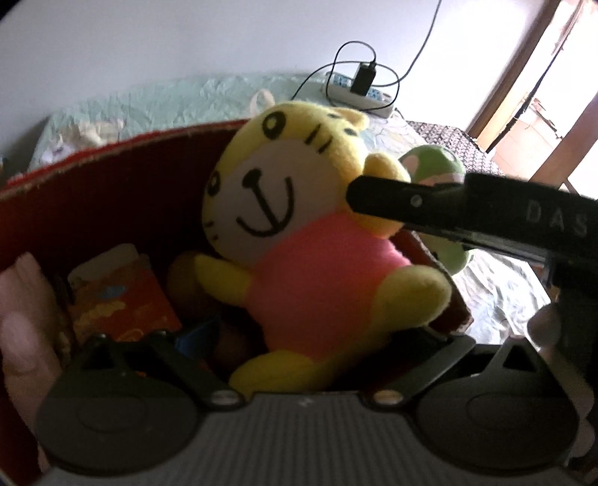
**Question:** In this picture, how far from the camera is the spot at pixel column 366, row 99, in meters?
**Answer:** 0.535

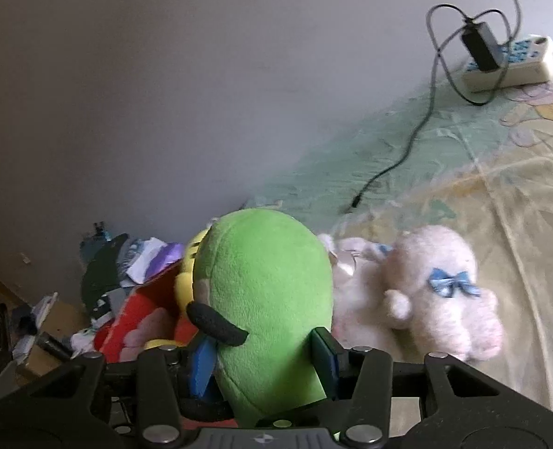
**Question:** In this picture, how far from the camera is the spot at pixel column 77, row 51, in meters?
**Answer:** 0.692

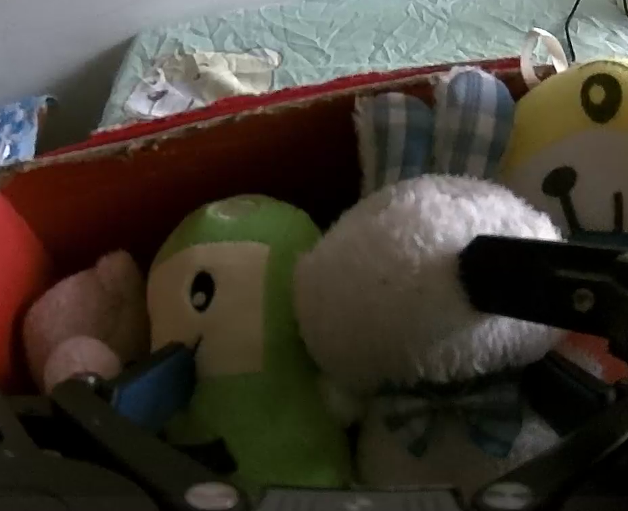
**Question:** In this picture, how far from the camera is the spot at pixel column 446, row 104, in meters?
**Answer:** 0.164

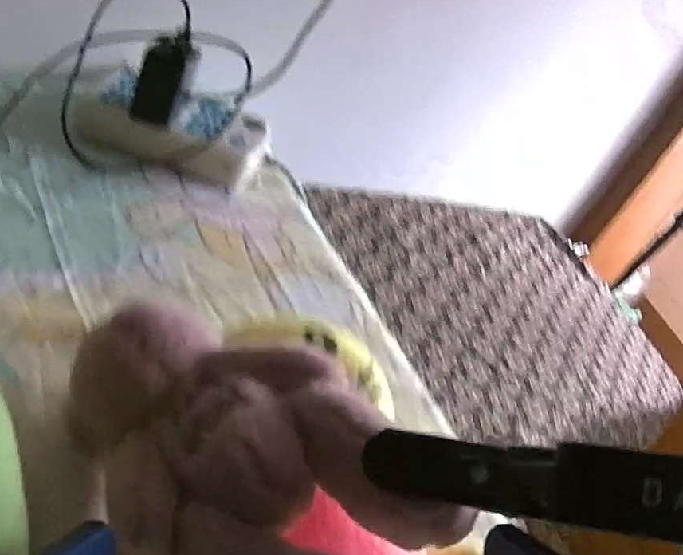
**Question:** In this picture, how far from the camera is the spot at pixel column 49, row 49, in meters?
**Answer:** 0.502

